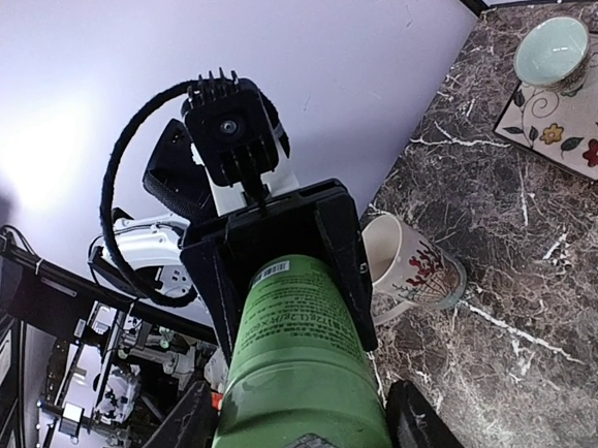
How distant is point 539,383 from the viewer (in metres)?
0.280

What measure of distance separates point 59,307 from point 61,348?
414.1 cm

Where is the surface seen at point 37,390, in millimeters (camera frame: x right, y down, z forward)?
(-3835, 2454, 3816)

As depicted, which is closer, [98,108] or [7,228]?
[98,108]

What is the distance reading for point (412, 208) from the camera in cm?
60.1

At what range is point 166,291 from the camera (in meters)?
0.505

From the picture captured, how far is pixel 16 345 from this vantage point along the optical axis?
153.23 inches

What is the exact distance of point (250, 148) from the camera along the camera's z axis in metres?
0.162

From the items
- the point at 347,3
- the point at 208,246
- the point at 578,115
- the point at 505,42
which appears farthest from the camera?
the point at 347,3

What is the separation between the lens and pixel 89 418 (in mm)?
2663

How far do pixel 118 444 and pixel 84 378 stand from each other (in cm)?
103.5

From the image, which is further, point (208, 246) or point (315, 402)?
point (208, 246)

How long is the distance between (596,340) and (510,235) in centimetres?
18.0

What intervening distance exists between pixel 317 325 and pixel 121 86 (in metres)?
0.663

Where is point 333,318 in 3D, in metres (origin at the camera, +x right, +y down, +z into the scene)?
(0.012, 0.032, 0.118)

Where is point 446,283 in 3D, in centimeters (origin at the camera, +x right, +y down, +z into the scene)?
(18.3, 7.4, 40.9)

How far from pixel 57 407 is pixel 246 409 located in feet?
12.677

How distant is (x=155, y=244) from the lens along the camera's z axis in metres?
0.378

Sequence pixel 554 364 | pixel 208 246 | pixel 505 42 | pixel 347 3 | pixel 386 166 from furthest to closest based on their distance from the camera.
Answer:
pixel 386 166, pixel 347 3, pixel 505 42, pixel 554 364, pixel 208 246

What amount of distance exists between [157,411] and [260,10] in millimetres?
3758

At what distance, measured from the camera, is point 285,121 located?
0.684 metres

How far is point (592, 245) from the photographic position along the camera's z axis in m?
0.285
